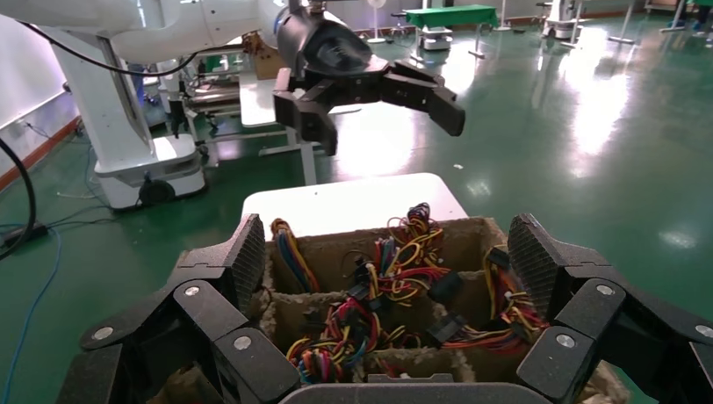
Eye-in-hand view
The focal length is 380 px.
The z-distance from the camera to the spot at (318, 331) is 0.41 meters.
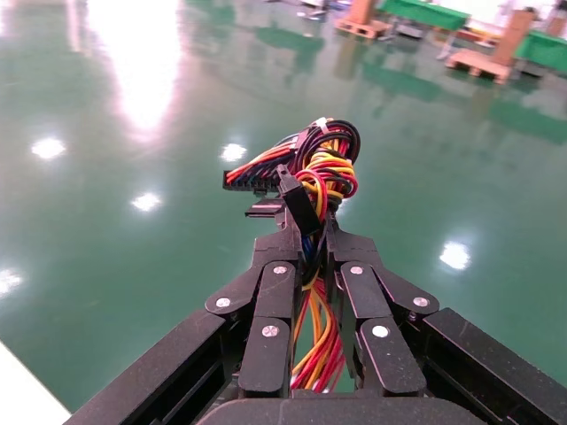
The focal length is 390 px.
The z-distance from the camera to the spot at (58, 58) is 2.97 meters.
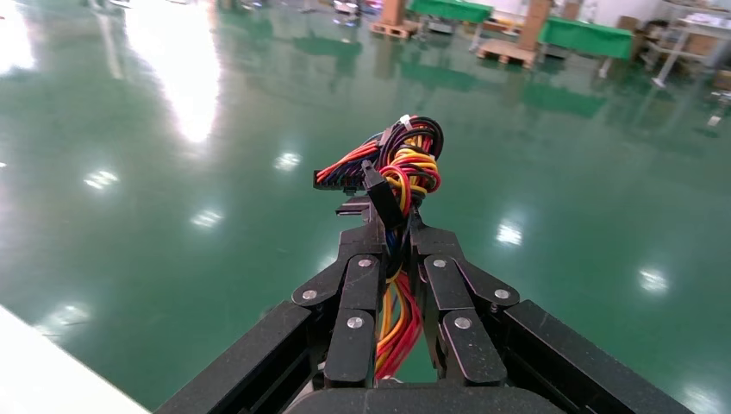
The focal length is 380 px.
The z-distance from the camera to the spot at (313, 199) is 2.10 meters.
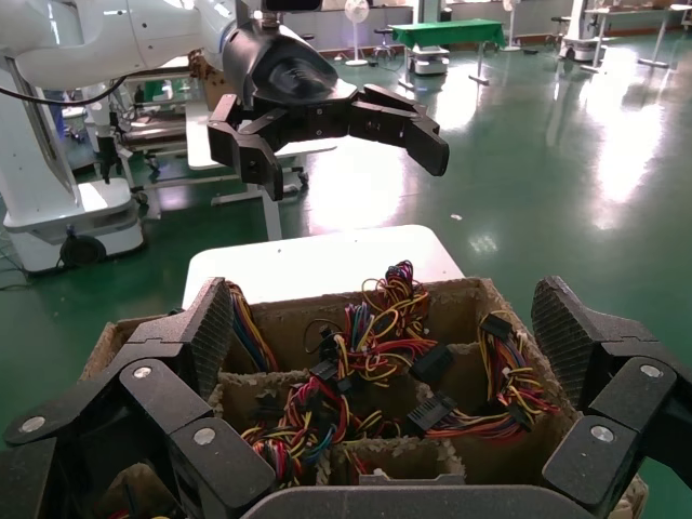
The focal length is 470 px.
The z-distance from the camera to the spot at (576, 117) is 3.98 meters.
